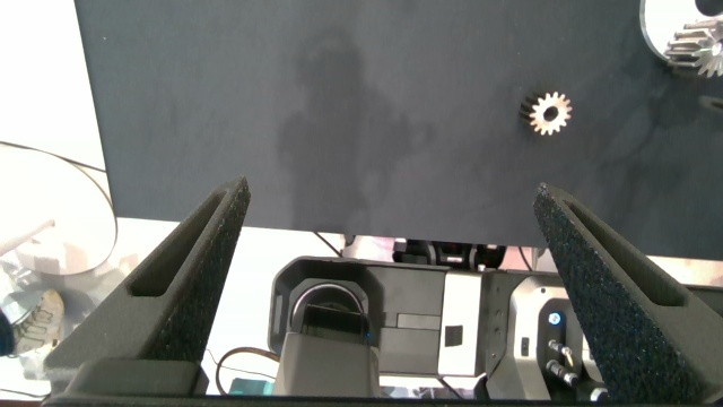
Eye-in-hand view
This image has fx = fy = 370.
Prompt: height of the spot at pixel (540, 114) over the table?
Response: 25 millimetres

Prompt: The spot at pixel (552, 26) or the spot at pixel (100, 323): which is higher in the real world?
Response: The spot at pixel (100, 323)

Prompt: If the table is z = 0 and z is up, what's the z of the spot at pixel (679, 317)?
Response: 325 millimetres

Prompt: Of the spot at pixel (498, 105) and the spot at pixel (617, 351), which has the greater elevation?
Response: The spot at pixel (617, 351)

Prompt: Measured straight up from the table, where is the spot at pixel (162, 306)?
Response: 320 millimetres

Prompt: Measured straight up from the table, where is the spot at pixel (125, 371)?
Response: 334 millimetres

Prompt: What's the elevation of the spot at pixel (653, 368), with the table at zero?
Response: 330 millimetres

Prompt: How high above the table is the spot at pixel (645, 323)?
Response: 324 millimetres

